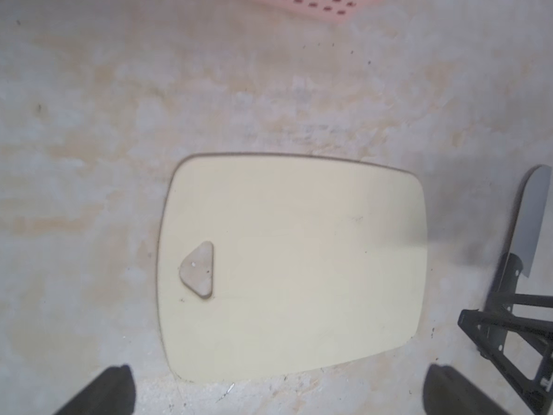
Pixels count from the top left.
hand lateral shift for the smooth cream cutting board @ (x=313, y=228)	4.8 cm right
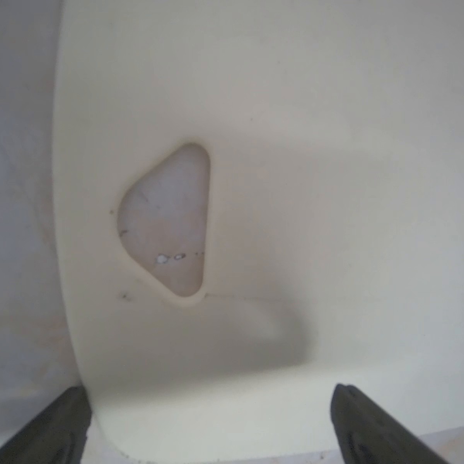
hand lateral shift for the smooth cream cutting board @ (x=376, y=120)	5.8 cm right
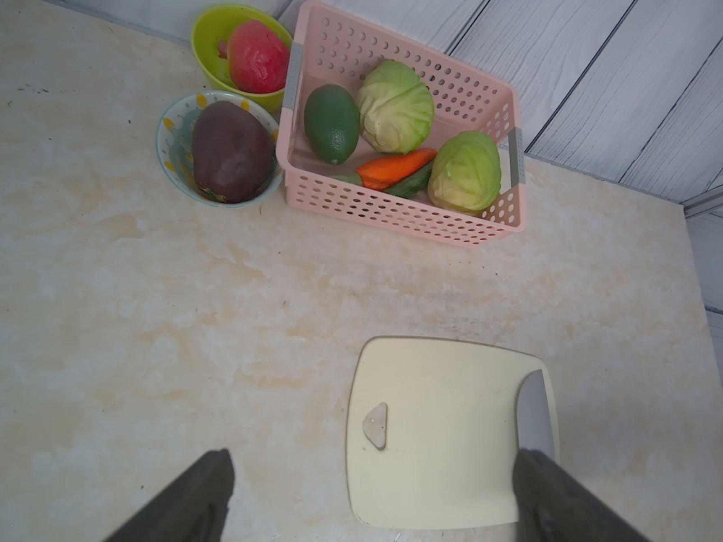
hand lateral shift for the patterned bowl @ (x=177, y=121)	17.9 cm left
